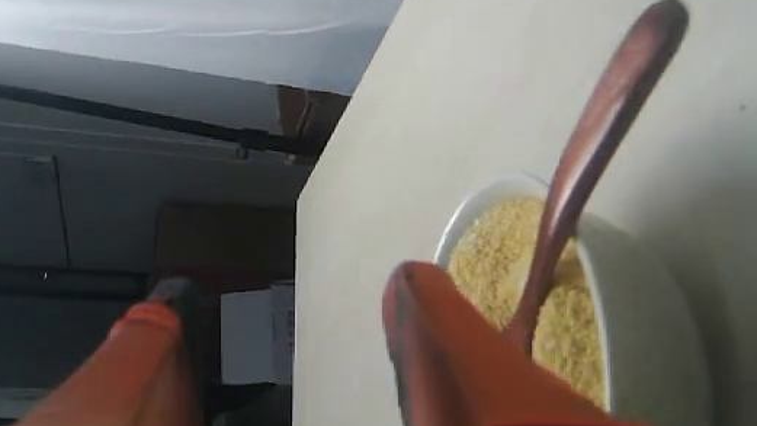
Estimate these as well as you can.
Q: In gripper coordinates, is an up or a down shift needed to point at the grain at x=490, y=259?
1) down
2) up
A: 1
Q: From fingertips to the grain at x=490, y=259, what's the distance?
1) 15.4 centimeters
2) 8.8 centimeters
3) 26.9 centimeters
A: 1
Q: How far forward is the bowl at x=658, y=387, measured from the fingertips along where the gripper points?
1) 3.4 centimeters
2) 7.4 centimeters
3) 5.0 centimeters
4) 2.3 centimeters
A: 3
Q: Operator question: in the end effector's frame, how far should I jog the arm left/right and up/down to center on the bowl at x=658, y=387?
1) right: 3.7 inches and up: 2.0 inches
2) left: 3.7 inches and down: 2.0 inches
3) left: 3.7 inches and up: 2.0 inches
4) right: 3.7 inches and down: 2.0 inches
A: 4
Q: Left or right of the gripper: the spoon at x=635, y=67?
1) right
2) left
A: 1
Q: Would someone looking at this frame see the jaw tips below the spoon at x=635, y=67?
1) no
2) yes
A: 2
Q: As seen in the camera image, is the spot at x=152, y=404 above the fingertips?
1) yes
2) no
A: 2
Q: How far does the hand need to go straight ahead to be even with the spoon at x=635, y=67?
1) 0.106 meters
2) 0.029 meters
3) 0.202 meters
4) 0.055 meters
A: 4
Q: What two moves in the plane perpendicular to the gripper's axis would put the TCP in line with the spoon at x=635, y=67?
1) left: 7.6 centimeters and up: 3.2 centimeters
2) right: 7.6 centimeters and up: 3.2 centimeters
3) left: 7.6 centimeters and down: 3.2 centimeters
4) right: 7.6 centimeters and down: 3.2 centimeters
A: 2
